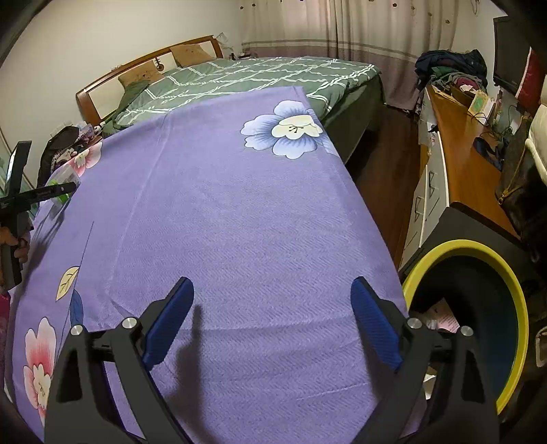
How far is the cloth located at (x=239, y=205) from where the picture was taken? Roughly is fine. Spell it out. seventeen centimetres
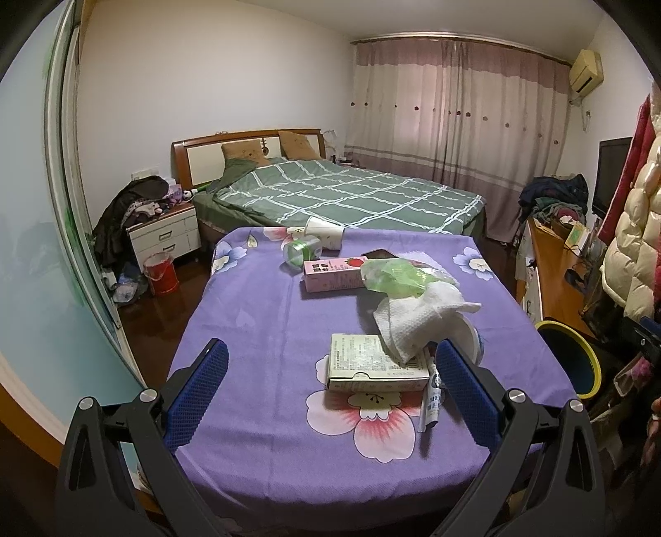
How far is the small carton located at (x=378, y=368) from where the picture was taken? Roughly is fine. Spell it out. twenty-eight centimetres
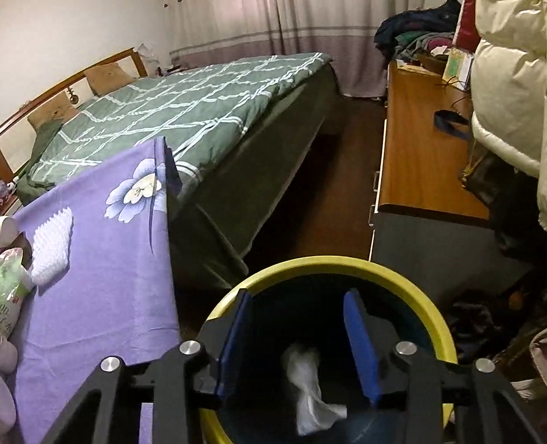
How far is the spot at (x=310, y=222) from where the picture was taken? Roughly is fine. Spell it out. one hundred thirty-eight centimetres
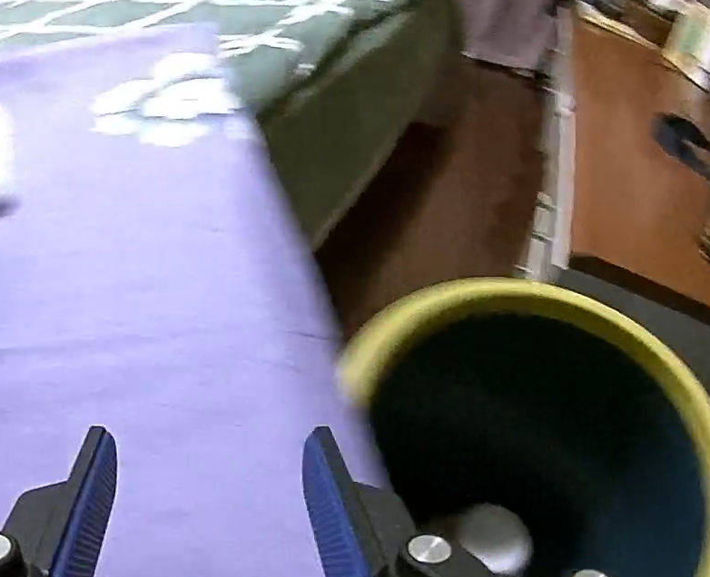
How far is the yellow-rimmed bin located at (x=558, y=430) from where the picture was taken? Roughly is fine. Spell it out. thirty-five centimetres
